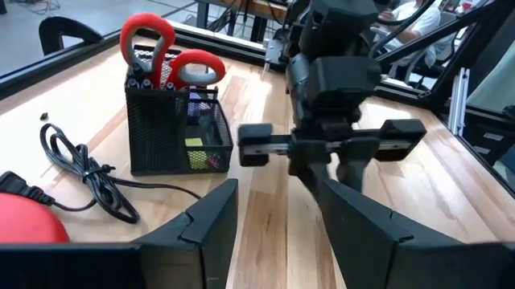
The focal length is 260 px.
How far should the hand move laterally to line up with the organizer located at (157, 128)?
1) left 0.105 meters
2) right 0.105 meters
1
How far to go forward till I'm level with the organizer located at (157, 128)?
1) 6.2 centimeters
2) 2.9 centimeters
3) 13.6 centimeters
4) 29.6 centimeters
3
